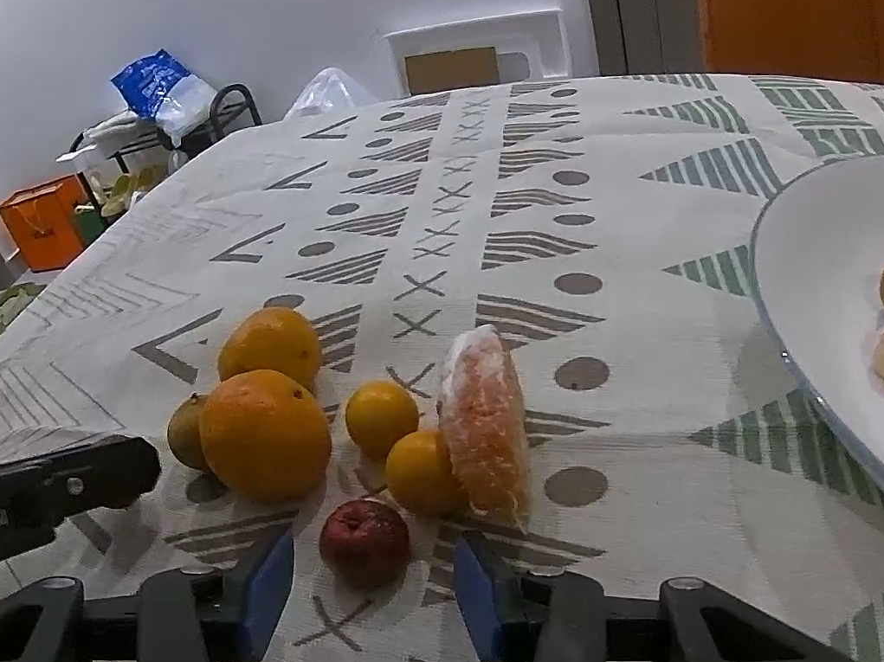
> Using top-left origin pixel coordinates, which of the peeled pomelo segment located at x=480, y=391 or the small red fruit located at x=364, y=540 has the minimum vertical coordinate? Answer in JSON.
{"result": "the peeled pomelo segment"}
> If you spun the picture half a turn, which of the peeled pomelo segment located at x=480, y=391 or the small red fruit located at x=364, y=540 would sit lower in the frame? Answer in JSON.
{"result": "the peeled pomelo segment"}
